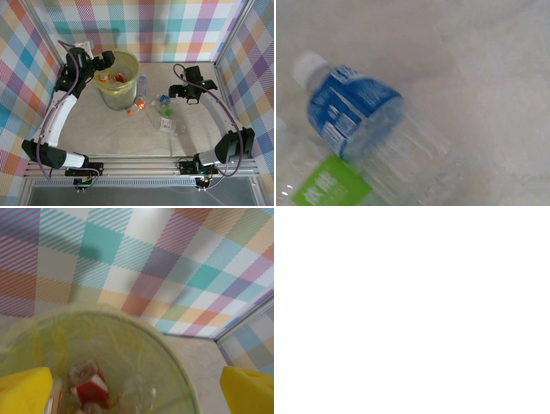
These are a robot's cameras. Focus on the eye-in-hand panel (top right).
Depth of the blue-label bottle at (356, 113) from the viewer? 22.9 cm, roughly.
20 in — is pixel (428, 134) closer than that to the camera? Yep.
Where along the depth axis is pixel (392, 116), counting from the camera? Pixel (392, 116) sits about 23.4 cm away.
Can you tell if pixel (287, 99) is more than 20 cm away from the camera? Yep.
